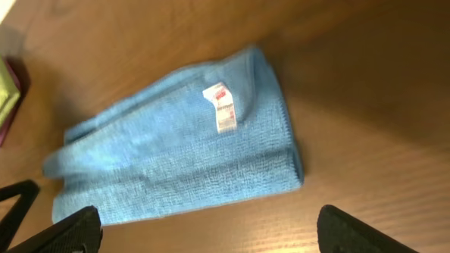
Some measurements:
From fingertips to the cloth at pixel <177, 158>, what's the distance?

0.130 m

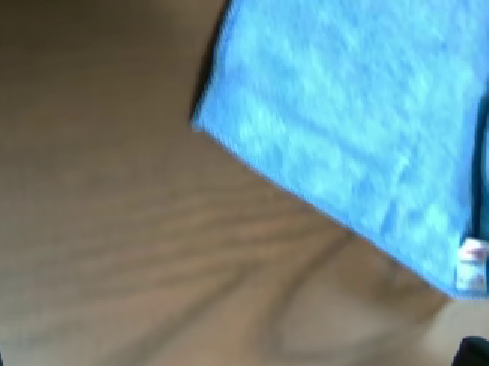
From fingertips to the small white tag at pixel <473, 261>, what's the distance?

0.298 m

